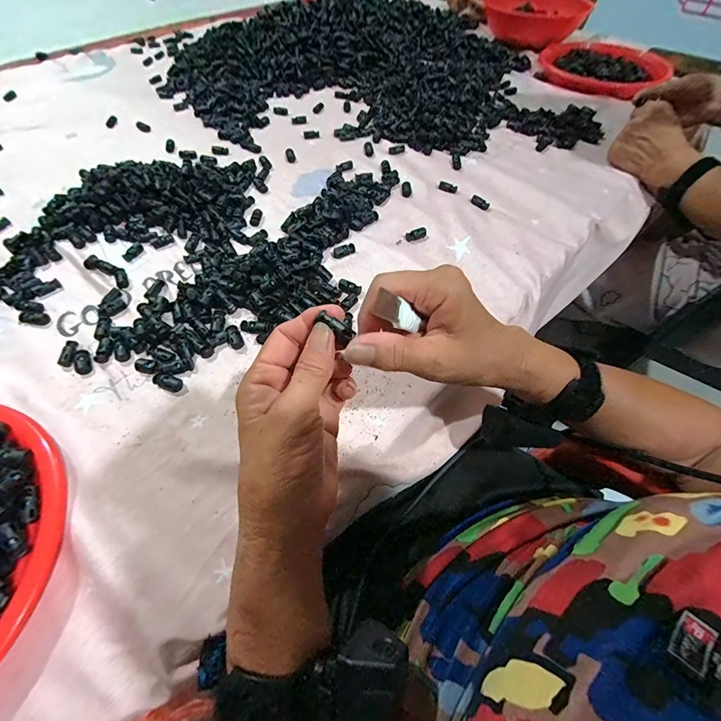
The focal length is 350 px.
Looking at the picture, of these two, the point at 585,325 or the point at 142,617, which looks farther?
the point at 585,325

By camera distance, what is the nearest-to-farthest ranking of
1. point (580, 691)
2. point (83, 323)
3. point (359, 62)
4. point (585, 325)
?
point (580, 691), point (83, 323), point (585, 325), point (359, 62)

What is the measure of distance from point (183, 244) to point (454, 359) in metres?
0.40

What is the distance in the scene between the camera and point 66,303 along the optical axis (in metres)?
0.39

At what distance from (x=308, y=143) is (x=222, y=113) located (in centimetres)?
17.4

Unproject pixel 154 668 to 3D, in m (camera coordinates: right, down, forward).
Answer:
(-0.132, 0.198, 0.226)

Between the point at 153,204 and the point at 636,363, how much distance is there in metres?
0.81

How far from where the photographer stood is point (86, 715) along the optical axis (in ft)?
0.71

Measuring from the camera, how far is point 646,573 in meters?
0.18

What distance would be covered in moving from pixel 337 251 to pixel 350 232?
0.04 meters

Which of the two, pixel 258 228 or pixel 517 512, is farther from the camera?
pixel 258 228

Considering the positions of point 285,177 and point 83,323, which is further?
point 285,177

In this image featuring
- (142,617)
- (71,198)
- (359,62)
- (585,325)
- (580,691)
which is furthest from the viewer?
(359,62)

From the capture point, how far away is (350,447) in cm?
31.0

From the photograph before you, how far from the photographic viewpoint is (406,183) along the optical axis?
1.691 ft

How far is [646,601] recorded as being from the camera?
162mm

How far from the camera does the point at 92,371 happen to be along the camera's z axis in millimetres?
346

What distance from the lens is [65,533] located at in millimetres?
261

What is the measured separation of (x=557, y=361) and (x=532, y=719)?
20.3 centimetres

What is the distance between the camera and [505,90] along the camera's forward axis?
0.67 m

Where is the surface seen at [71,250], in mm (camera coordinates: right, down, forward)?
(-361, -137, 439)

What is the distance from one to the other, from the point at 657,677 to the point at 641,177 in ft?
2.05

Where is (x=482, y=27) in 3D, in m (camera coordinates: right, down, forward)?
(0.298, -0.811, 0.857)
